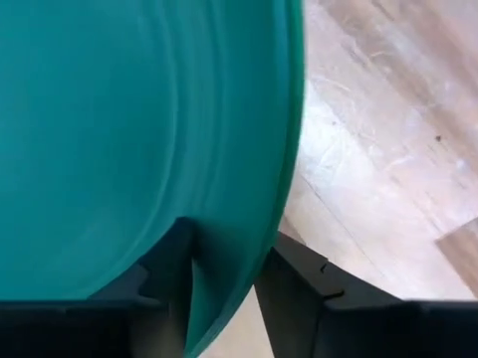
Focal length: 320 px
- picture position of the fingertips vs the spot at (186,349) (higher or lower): higher
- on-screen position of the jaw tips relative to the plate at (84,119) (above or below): below
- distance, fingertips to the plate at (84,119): 7.2 cm
